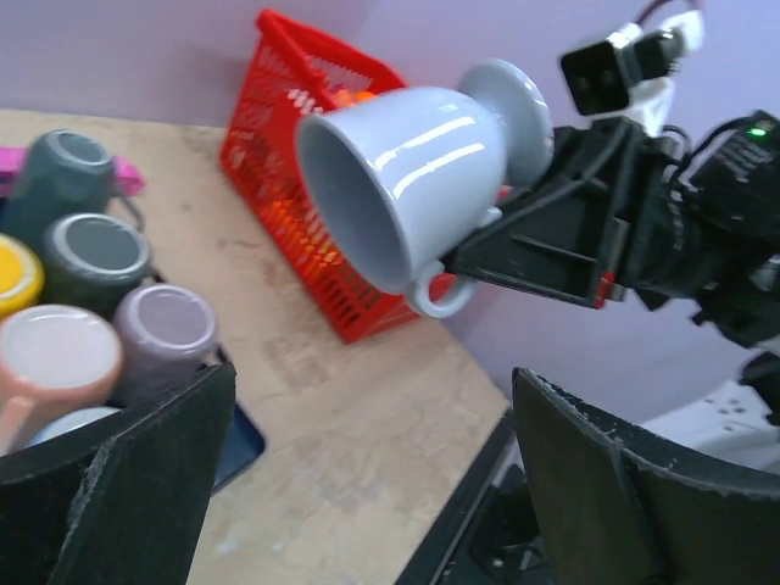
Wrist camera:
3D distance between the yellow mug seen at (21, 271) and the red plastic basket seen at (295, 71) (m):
0.398
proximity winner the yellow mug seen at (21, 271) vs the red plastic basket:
yellow mug
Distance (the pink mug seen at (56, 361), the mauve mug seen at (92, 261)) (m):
0.105
